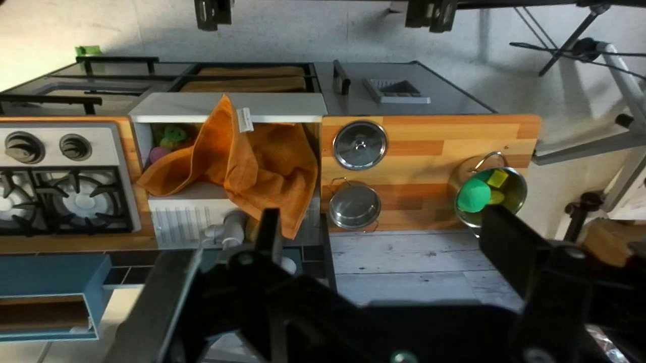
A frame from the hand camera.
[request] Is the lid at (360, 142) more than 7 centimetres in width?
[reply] yes
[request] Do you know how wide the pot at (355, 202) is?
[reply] 9.8 centimetres
